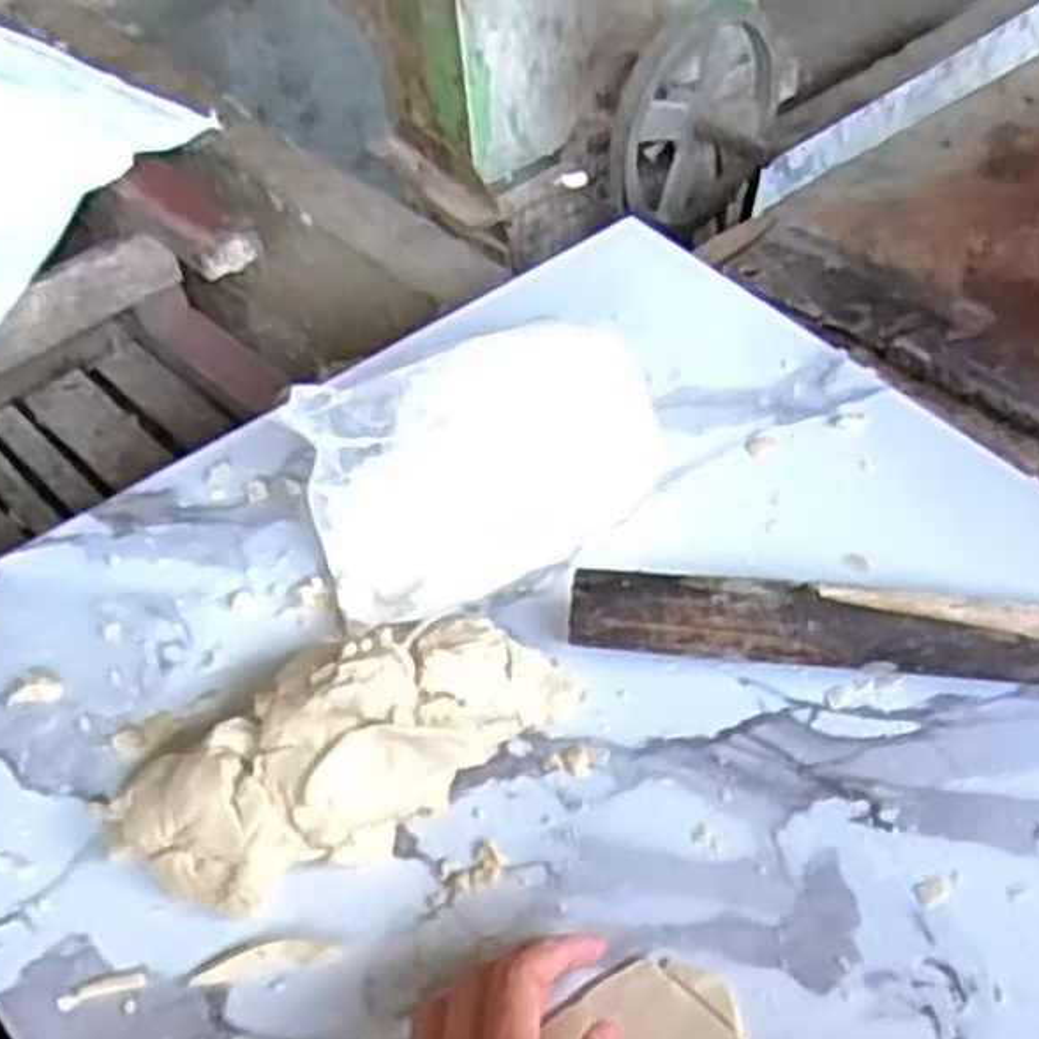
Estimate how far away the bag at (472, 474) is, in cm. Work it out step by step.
Edge pixels: (310, 518), (657, 420)
True size ~ 16.5 cm
Size in pixels = sqrt((657 - 310)**2 + (518 - 420)**2) = 361 px
Focal length ~ 1250 px
Distance from the camera = focal length * true size / size in pixels = 1250 * 16.5 / 361 = 57.1 cm
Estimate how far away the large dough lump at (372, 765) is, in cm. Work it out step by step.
Edge pixels: (167, 893), (520, 640)
True size ~ 17.0 cm
Size in pixels = sqrt((520 - 167)**2 + (893 - 640)**2) = 434 px
Distance from the camera = focal length * true size / size in pixels = 1250 * 17.0 / 434 = 49.0 cm
